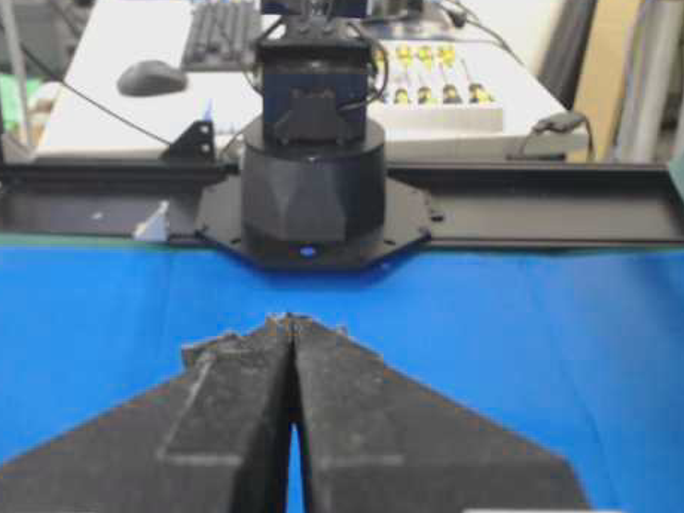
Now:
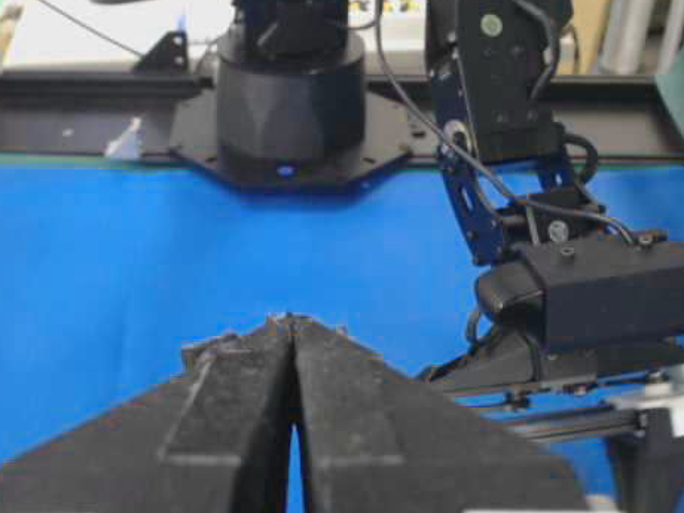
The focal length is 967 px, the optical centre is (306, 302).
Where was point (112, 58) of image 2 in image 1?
[141, 146]
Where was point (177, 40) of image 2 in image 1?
[204, 129]
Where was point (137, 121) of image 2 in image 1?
[164, 204]
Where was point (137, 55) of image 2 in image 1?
[165, 143]
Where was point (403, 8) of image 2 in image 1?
[421, 100]
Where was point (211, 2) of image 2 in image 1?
[236, 94]
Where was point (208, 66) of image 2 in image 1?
[234, 153]
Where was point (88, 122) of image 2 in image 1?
[117, 206]
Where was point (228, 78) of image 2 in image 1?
[253, 163]
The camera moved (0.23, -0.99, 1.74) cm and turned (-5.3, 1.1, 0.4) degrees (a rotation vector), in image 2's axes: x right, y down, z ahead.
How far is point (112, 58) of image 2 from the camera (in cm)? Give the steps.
Match in image 1: (141, 146)
Lens distortion: small
With the camera's turn undone = (141, 146) rotated by (5.3, -1.1, -0.4) degrees = (117, 53)
Disparity in x = 117 - 112 = 5 px, too small to triangulate
Depth by eye: about 111.2 cm
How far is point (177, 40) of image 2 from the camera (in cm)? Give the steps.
Match in image 1: (204, 129)
Lens distortion: small
With the camera's turn undone = (204, 129) rotated by (5.3, -1.1, -0.4) degrees = (181, 35)
Disparity in y = 35 - 40 = -5 px, too small to triangulate
Depth by eye: about 100.6 cm
